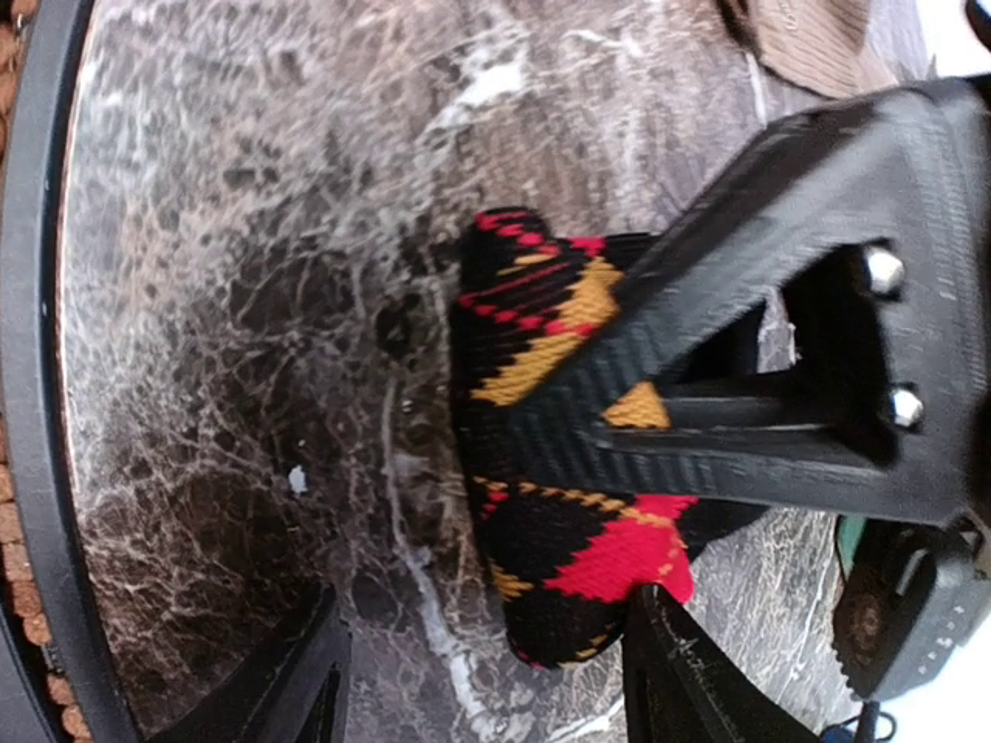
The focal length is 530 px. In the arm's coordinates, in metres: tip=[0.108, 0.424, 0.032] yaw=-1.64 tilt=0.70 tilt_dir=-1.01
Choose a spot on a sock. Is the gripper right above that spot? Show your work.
Sock: pixel (575, 534)
Spot straight below the gripper: (431, 600)
Offset right in the picture: about 0.012 m
Offset up in the picture: about 0.023 m
Picture right, in the arm's axes = (cos(yaw), sin(yaw)) = (cos(-1.64), sin(-1.64)) = (-0.069, -0.998)
Picture up, in the arm's axes = (-sin(yaw), cos(yaw)) = (0.998, -0.069)
Move = offset right * picture right + offset up * picture up = 0.012 * (-0.069, -0.998) + 0.023 * (0.998, -0.069) = (0.022, -0.014) m
Target = tip + move = (0.108, 0.424) + (0.022, -0.014) = (0.130, 0.410) m
Distance to move = sqrt(0.022^2 + (-0.014)^2) = 0.026 m
Lined up (within 0.02 m)? 0.026 >= 0.02, so no
